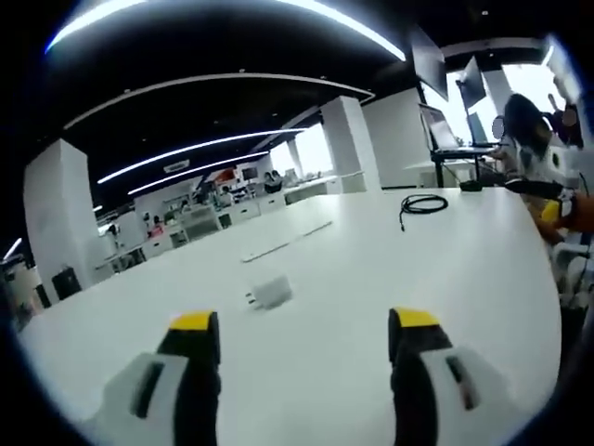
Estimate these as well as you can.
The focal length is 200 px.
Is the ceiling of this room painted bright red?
No, the ceiling is dark.
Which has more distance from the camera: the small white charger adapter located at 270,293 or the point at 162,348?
the small white charger adapter located at 270,293
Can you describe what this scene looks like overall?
This is a wide view of an open office with a dark ceiling and long strips of light. A white tabletop with a few small items on it fills the foreground, between two gripper fingers with yellow parts. More desks stand in the background, and a person is at the right side.
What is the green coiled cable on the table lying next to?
The coiled cable on the table is black rather than green, and it lies by itself toward the right side of the tabletop.
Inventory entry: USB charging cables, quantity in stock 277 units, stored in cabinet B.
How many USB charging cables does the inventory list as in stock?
The inventory lists 277 units of USB charging cables in stock.
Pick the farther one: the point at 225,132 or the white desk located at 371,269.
the point at 225,132
